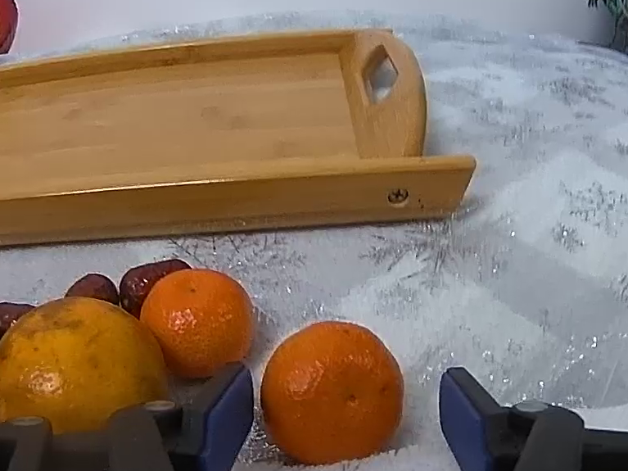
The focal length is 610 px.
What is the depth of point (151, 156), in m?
0.30
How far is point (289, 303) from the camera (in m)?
0.22
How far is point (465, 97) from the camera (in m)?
0.38
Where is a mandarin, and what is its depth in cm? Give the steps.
Location: (332, 391)
Edges: (322, 321), (342, 462)
Apparent size = sqrt((342 - 322)^2 + (462 - 321)^2) = 142 px
Actual size ≈ 3.8 cm
Depth = focal length * actual size / apparent size = 610 * 3.8 / 142 = 16.3 cm
